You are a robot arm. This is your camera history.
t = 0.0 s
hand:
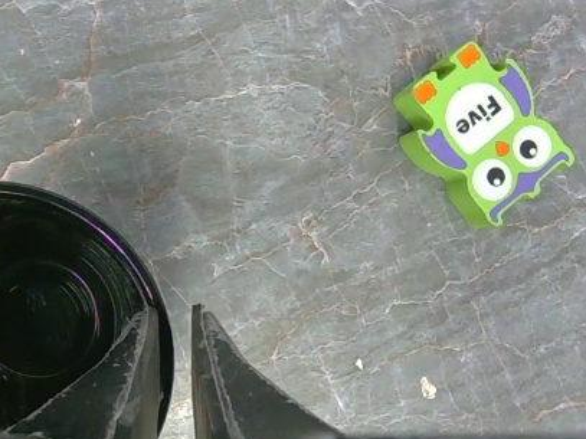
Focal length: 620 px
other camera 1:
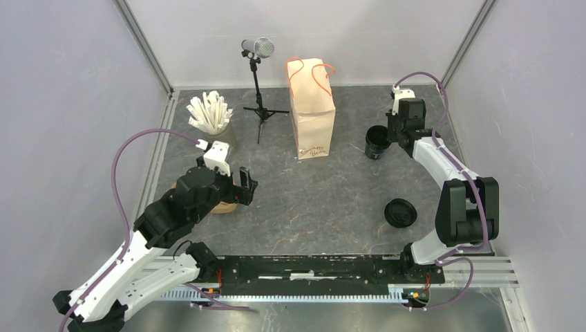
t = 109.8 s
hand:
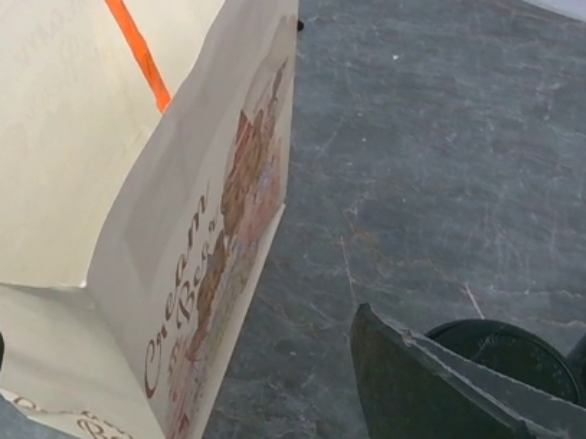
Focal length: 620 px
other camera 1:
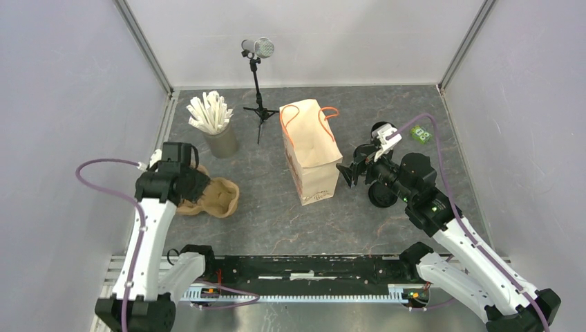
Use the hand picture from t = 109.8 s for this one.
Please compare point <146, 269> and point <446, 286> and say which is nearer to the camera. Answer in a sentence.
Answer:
Of point <146, 269> and point <446, 286>, the one in front from the camera's view is point <146, 269>.
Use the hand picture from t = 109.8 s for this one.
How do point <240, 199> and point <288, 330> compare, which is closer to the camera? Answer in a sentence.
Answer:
Of point <240, 199> and point <288, 330>, the one in front from the camera's view is point <240, 199>.
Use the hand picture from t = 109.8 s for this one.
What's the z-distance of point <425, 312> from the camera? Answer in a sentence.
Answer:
Point <425, 312> has a depth from the camera of 17.2 inches.
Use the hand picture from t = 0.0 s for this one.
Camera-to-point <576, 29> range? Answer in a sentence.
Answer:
Point <576, 29> has a depth from the camera of 12.4 inches.
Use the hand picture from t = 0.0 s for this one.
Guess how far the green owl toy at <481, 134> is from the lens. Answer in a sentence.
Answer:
The depth at the green owl toy at <481, 134> is 11.0 inches.
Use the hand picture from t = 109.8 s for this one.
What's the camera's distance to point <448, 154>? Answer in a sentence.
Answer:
The camera is separated from point <448, 154> by 20.1 inches.
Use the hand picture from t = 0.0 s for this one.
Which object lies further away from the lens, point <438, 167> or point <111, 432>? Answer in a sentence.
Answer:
Of the two, point <438, 167> and point <111, 432>, the farther is point <438, 167>.
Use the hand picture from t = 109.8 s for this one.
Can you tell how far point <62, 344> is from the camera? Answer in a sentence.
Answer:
The camera is separated from point <62, 344> by 7.4 inches.
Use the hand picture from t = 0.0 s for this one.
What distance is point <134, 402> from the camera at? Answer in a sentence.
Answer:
Relative to the camera, point <134, 402> sits at a depth of 3.4 inches.
